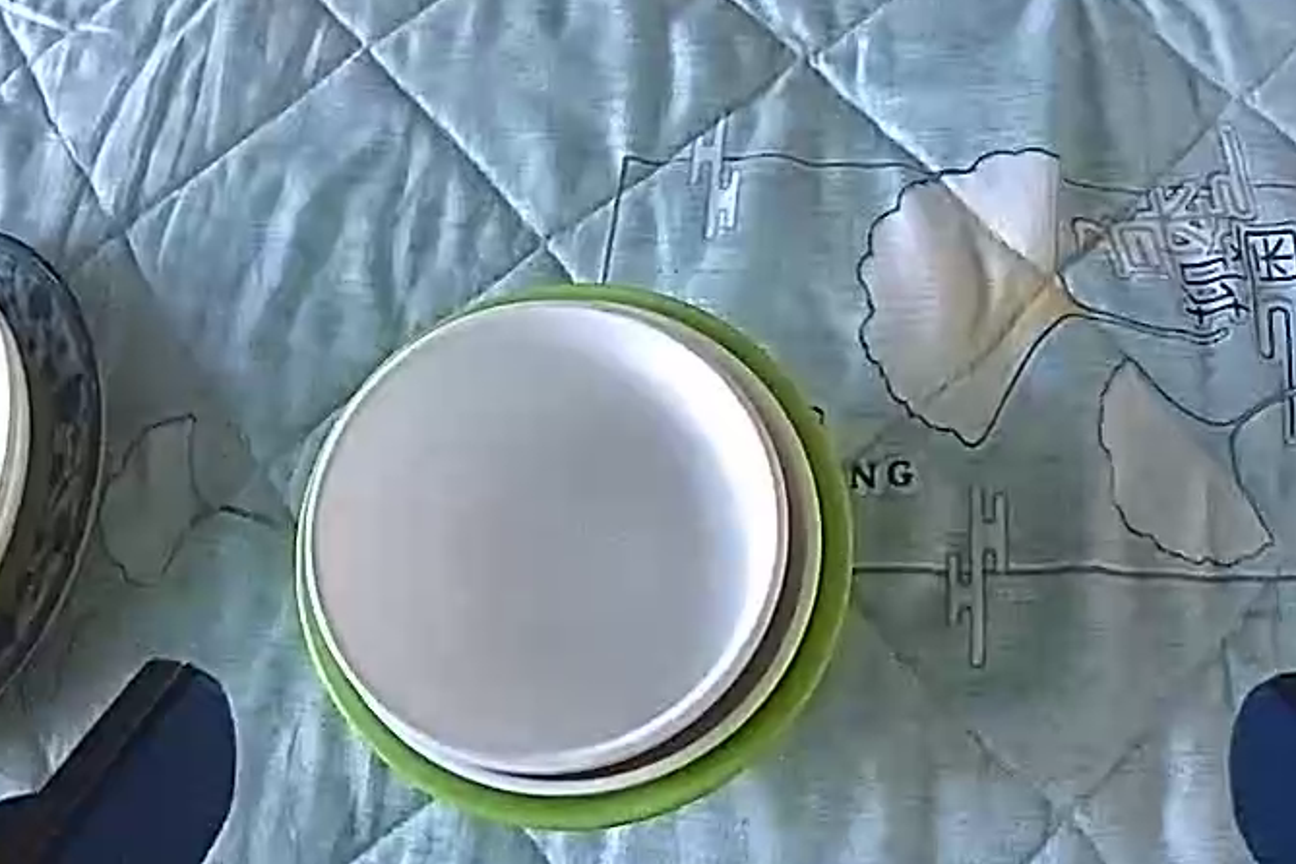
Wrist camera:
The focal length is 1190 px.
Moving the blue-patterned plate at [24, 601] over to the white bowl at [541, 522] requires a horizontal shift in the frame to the right.
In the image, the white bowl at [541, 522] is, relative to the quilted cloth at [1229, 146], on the left.
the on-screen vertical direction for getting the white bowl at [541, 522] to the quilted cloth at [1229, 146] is up
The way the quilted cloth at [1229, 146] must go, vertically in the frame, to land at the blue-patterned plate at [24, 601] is down.
